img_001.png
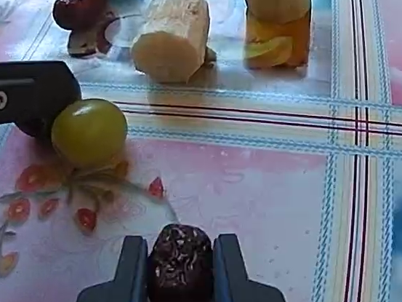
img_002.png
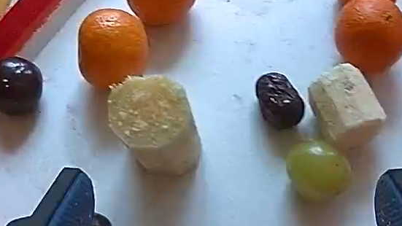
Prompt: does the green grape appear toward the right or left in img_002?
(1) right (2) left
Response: 1

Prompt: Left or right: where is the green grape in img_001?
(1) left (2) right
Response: 1

